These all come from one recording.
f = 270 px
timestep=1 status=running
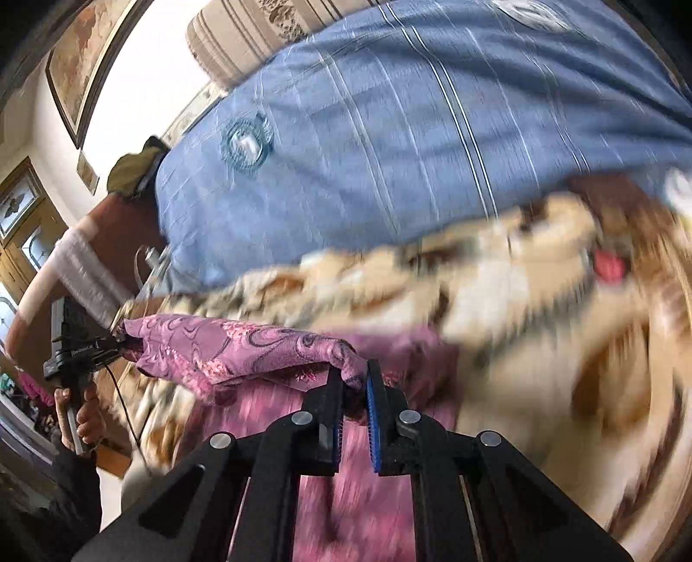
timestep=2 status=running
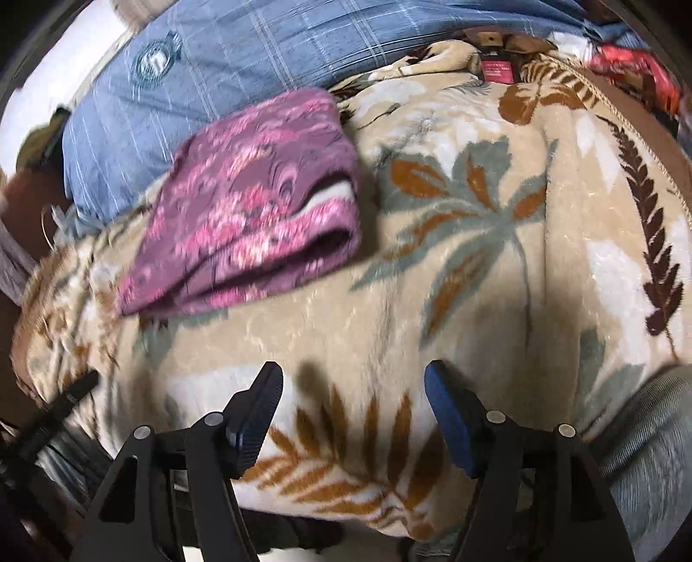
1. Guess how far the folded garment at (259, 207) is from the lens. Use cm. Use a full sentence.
The distance from the camera to the folded garment at (259, 207) is 14.4 cm.
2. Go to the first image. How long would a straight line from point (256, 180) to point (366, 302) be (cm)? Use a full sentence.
The actual distance between point (256, 180) and point (366, 302) is close to 33.7 cm.
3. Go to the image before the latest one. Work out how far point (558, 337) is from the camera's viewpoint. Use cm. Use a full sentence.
Along the camera's viewing axis, point (558, 337) is 19.9 cm out.
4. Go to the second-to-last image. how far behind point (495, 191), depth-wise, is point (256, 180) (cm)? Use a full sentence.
Depth-wise, point (256, 180) exceeds point (495, 191) by 16.4 cm.
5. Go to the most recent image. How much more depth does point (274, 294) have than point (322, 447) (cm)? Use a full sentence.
With point (322, 447) set to zero depth, point (274, 294) sits at 4.0 cm.
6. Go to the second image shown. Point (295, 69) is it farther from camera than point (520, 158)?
Yes.
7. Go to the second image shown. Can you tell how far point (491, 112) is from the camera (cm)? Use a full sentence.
From the lens, point (491, 112) is about 17.1 cm away.
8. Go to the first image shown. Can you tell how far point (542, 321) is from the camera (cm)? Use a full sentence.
The scene depth at point (542, 321) is 21.8 cm.
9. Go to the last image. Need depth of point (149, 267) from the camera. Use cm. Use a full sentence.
The z-distance from the camera to point (149, 267) is 17.7 cm.
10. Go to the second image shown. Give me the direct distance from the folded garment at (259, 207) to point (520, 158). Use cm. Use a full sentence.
As the crow flies, the folded garment at (259, 207) to point (520, 158) is 17.6 cm.
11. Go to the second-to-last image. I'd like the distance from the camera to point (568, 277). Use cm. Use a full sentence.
The estimated depth of point (568, 277) from the camera is 23.7 cm.
